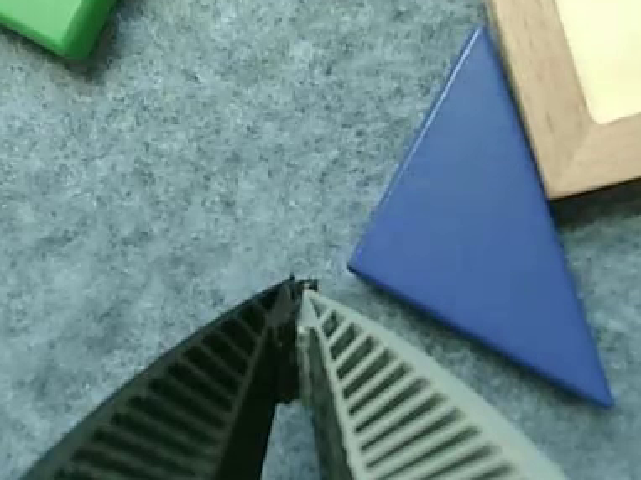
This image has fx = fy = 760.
Input: The dark blue triangle at x=482, y=232 — depth?
Output: 0.124 m
Input: From the camera, how far is the point at x=118, y=146?
Output: 0.141 m
Input: The point at x=556, y=26 is how far from the camera?
Output: 0.127 m
